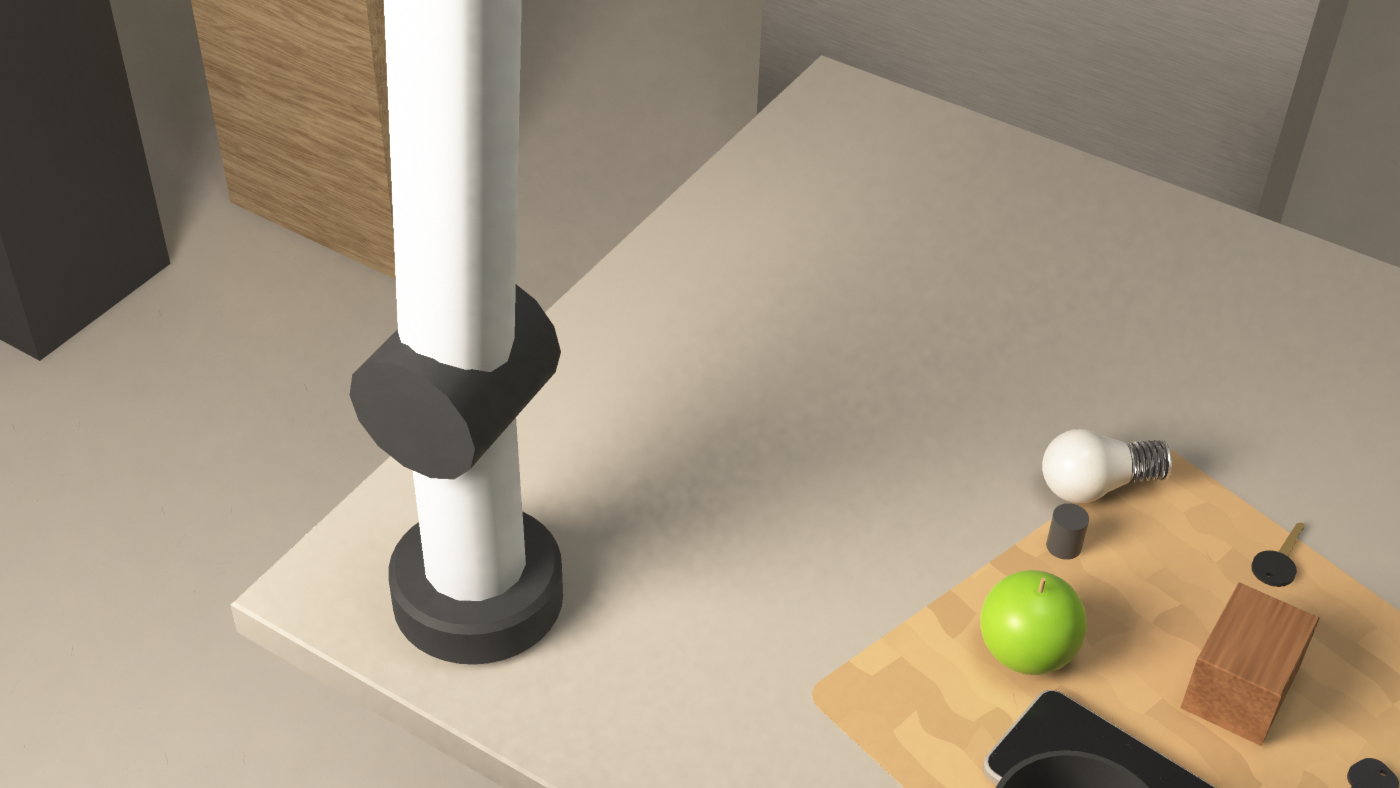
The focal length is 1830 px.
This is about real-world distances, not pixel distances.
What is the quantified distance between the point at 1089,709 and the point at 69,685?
1.331 m

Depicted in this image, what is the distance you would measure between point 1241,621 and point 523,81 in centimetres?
199.7

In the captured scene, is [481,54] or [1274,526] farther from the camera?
[1274,526]

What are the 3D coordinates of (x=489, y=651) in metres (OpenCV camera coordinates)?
(-0.119, 0.146, 1.037)

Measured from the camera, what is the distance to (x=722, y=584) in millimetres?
1095

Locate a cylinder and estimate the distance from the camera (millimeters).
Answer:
(1067, 531), 1098 millimeters

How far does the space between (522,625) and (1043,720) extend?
0.296 m

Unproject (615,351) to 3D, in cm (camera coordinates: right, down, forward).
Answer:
(-5.7, -2.9, 124.1)

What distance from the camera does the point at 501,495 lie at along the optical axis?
3.246 ft

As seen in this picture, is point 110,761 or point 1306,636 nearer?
point 1306,636

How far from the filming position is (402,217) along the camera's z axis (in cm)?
85.4

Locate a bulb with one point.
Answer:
(1101, 464)

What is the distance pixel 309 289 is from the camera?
97.31 inches

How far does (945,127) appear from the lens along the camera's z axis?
143.5 cm

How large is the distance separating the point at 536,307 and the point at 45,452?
148.2 centimetres

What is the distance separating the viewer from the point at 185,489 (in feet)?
7.229

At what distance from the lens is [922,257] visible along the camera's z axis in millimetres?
1320

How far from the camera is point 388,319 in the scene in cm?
243.2
